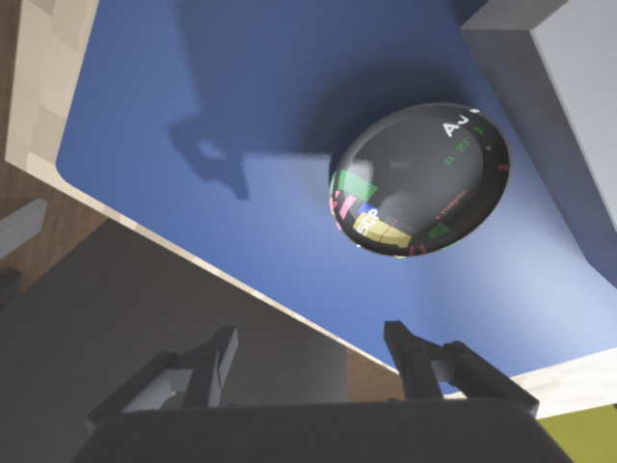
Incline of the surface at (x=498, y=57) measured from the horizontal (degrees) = 90
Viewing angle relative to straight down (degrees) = 38
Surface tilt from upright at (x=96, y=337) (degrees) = 0
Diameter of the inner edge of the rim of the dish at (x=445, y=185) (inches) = 3.3
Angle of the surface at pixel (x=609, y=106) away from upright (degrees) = 90
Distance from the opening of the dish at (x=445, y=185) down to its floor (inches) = 0.4
